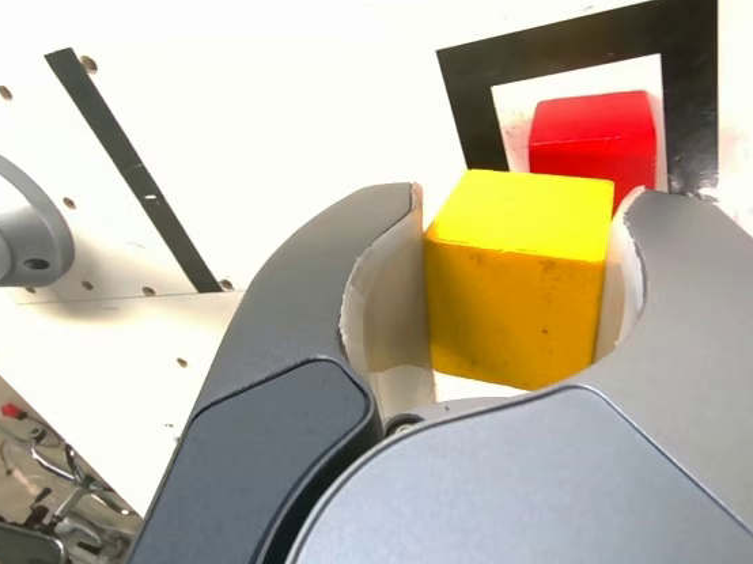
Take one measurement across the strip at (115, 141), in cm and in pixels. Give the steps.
Real span: about 14.9 cm
Endpoints: (57, 51), (213, 291)
Span in the image = sqrt((213 - 57)^2 + (291 - 51)^2) = 286 px
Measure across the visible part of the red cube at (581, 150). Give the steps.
Real span: about 3.9 cm
Endpoints: (529, 150), (655, 150)
Span in the image = 655 - 529 = 126 px
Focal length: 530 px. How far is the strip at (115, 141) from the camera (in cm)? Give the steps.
Distance = focal length * real span / span in the image = 530 * 14.9 / 286 = 27.6 cm
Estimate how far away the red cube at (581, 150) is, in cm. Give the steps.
Distance = focal length * real span / span in the image = 530 * 3.9 / 126 = 16.4 cm
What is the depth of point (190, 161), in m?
0.267
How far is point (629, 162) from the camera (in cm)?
16.7
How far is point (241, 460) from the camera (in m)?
0.063
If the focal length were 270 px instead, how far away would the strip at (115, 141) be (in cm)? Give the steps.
Distance = focal length * real span / span in the image = 270 * 14.9 / 286 = 14.1 cm
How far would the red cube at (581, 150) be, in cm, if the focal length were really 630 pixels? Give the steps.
Distance = focal length * real span / span in the image = 630 * 3.9 / 126 = 19.5 cm
